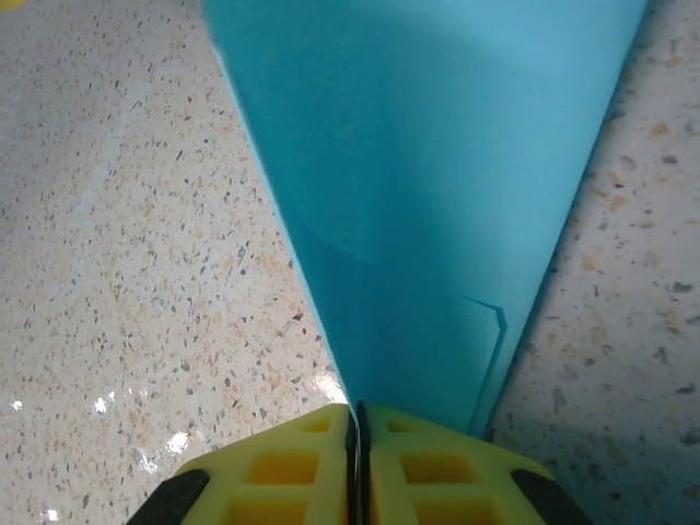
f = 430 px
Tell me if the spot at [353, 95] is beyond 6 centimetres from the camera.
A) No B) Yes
B
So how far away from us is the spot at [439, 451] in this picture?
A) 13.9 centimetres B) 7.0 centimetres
B
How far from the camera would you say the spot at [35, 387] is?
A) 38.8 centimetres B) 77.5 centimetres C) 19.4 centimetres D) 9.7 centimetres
C
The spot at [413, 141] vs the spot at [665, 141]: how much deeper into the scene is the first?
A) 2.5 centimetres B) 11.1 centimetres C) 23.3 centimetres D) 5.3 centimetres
A
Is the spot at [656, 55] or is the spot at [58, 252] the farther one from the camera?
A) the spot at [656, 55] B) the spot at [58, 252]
B
